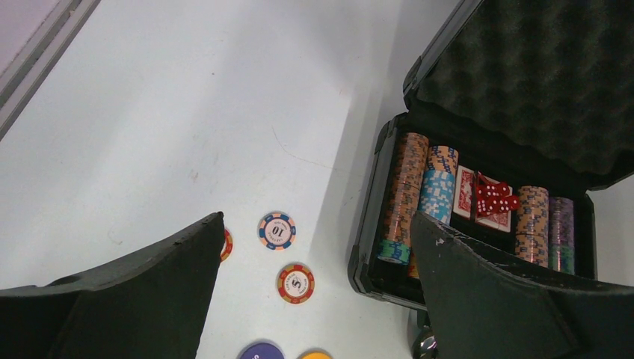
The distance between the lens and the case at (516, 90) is 0.362 meters.
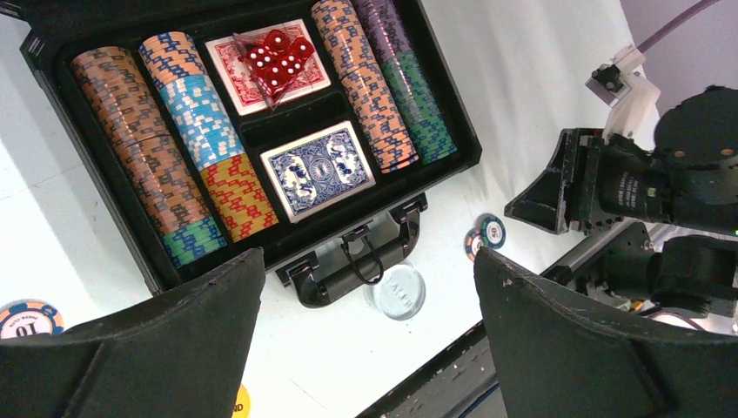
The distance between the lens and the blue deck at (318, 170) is 0.336 meters.
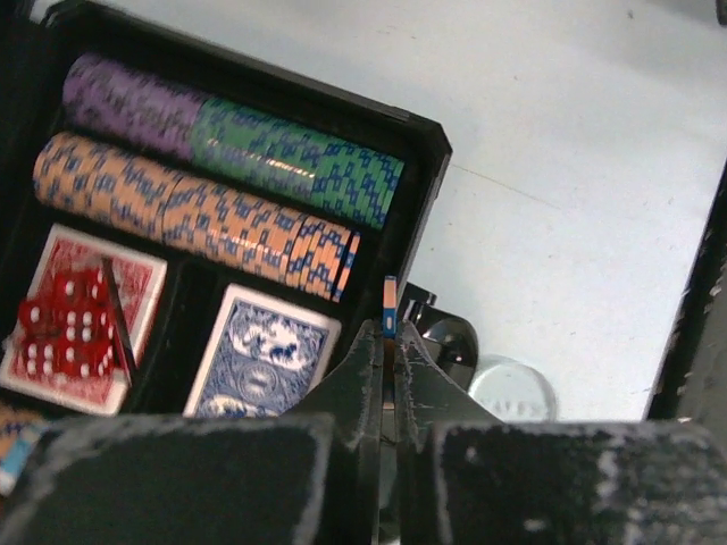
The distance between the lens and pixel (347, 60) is 0.300 meters.
